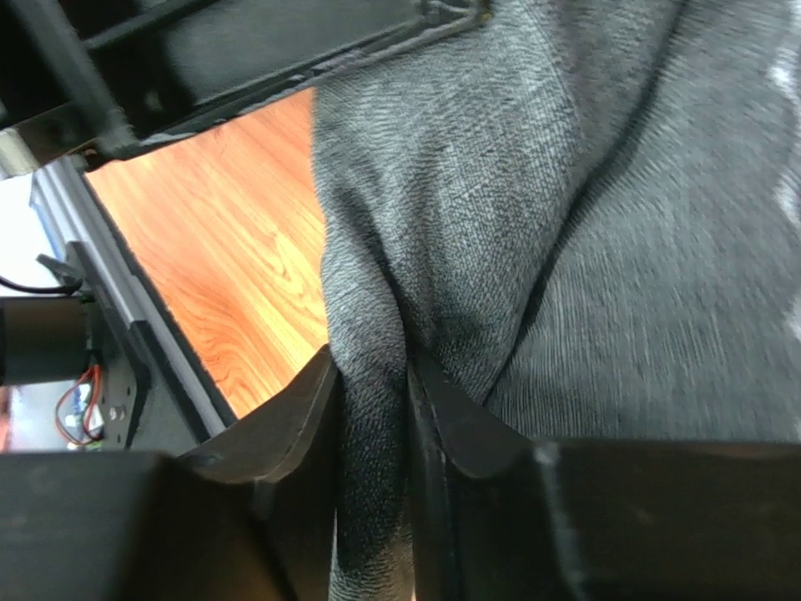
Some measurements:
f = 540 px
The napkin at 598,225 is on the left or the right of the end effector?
Right

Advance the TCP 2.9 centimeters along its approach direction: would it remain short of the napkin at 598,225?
No

